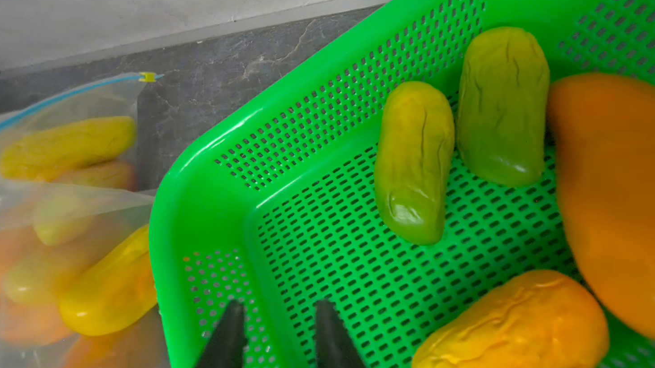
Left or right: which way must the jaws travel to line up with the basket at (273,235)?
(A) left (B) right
A
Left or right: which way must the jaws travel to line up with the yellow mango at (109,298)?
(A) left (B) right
A
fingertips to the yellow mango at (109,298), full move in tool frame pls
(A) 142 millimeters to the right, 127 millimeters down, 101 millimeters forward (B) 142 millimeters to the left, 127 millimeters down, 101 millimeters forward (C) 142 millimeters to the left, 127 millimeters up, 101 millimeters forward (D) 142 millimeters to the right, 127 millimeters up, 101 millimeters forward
B
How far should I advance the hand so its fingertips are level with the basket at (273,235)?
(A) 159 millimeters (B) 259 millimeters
A
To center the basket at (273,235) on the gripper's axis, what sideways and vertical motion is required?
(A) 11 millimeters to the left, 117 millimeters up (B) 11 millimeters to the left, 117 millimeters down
B
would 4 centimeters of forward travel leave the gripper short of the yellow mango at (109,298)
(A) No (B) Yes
B
